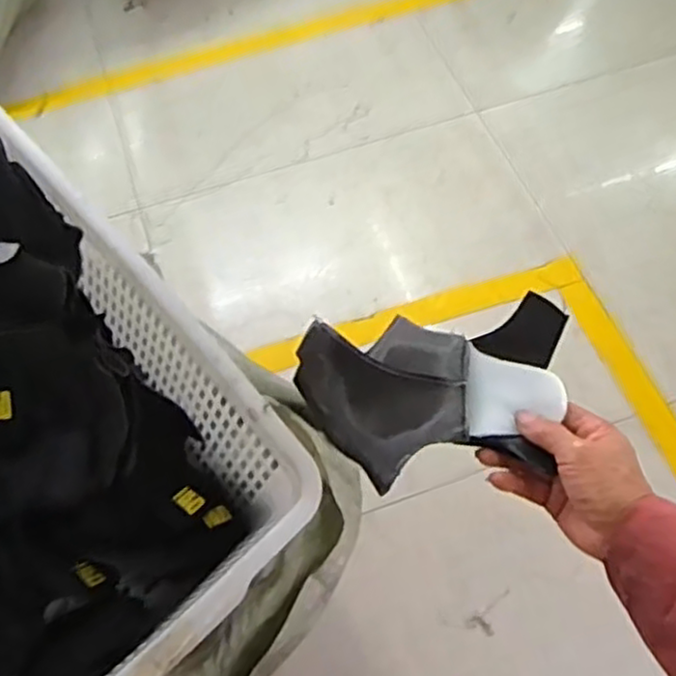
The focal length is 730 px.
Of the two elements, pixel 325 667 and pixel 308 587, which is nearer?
pixel 308 587

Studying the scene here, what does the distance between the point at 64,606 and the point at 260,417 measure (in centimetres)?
29.7

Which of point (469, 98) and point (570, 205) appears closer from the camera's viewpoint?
point (570, 205)

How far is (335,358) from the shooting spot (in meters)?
0.60

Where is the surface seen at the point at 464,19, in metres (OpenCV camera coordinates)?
(0.316, -0.799, 1.833)

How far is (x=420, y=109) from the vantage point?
1647 mm

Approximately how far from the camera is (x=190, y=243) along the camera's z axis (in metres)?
1.49

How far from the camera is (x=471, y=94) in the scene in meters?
1.64

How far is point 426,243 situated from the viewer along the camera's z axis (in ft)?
4.87

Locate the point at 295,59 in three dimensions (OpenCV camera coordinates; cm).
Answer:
(-10.5, -68.0, 178.2)

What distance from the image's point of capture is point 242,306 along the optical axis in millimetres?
1398

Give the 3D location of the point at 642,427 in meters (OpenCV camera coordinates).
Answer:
(0.535, 0.157, 1.283)

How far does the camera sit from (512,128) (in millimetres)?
1585

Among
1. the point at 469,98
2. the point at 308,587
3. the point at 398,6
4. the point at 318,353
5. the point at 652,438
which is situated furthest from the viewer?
the point at 398,6

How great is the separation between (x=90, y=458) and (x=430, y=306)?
2.642 ft

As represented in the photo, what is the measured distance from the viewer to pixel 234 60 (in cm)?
179.5

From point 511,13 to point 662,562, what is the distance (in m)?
1.72

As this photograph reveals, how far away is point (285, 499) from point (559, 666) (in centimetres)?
59.4

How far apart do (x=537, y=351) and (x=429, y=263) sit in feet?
2.93

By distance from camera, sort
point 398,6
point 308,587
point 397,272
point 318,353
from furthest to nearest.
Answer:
point 398,6, point 397,272, point 308,587, point 318,353

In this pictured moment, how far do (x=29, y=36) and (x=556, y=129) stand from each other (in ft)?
4.20

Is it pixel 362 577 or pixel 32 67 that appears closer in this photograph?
pixel 362 577

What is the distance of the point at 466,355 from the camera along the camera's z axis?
593 millimetres
